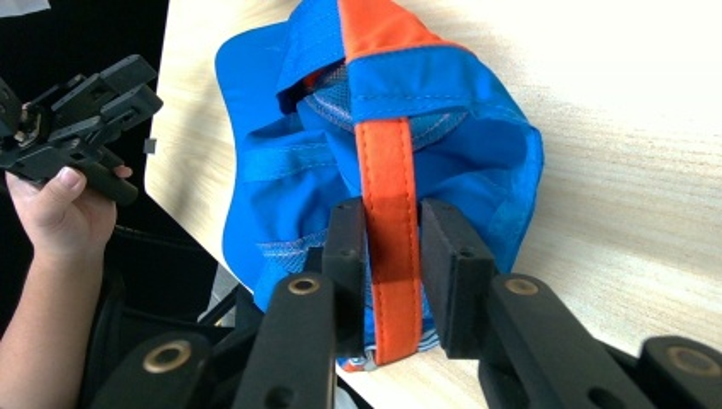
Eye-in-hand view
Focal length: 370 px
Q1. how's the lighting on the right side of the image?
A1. bright, a bit washed out near the top

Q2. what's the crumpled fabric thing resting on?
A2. it's lying on a light wood-grain tabletop.

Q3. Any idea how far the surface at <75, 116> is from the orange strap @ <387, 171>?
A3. 34.3 cm

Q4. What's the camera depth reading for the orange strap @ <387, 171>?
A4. 10.8 cm

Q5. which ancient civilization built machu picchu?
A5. machu picchu was built by the inca in the 15th century.

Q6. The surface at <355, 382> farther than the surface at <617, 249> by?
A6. 8.3 cm

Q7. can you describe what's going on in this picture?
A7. a dark gripper is reaching toward a blue cap-like fabric item with orange strips, lying on a pale wooden surface. on the left, a person's hand is holding another black mechanical device against a dark background.

